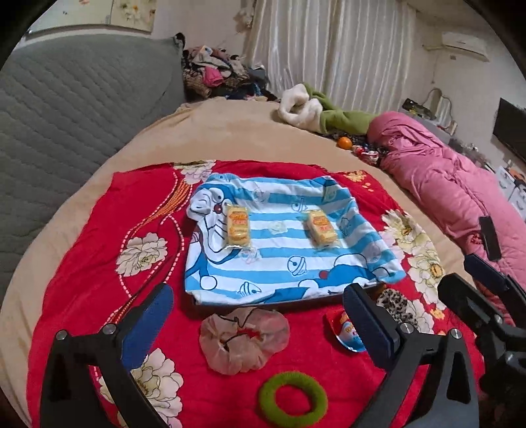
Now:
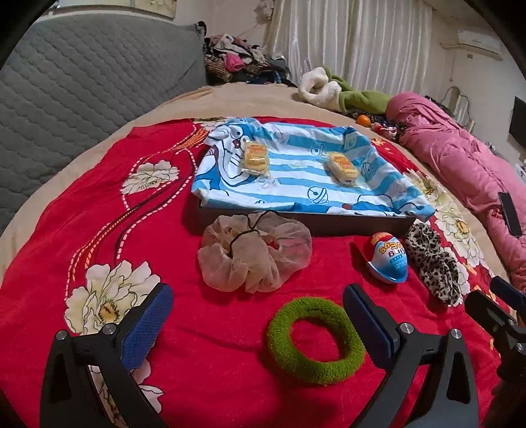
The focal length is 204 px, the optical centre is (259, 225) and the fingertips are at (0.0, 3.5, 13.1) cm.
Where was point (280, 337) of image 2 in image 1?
[268, 401]
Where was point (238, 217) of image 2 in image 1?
[230, 322]
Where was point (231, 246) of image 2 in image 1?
[226, 343]
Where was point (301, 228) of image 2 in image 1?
[280, 321]
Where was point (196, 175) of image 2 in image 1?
[186, 268]
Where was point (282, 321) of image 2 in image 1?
[268, 391]
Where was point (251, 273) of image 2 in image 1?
[244, 364]
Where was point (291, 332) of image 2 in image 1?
[275, 397]
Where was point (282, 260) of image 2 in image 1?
[266, 348]
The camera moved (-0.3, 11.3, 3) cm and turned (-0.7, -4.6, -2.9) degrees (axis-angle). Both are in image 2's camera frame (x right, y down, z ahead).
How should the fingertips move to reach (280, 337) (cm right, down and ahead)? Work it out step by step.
Same point in image 1: (268, 401)
Lens distortion: too large to triangulate
Depth ≈ 13.6 cm
Right of the camera ≈ 1.6 cm
Down from the camera ≈ 8.4 cm
From the fingertips = (right, down, depth) − fingertips = (1.6, 8.4, 13.6) − (0.0, 3.5, 13.1) = (1.6, 4.9, 0.5) cm
Between the fingers? no
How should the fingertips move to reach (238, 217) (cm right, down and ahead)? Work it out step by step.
Same point in image 1: (230, 322)
Lens distortion: too large to triangulate
Depth ≈ 18.2 cm
Right of the camera = (x − centre x) × depth ÷ focal length = (238 − 259) × 18.2 ÷ 204 = -1.9 cm
Down from the camera = (y − centre y) × depth ÷ focal length = (217 − 225) × 18.2 ÷ 204 = -0.7 cm
From the fingertips = (right, down, depth) − fingertips = (-1.9, -0.7, 18.2) − (0.0, 3.5, 13.1) = (-1.9, -4.2, 5.1) cm
Between the fingers? no
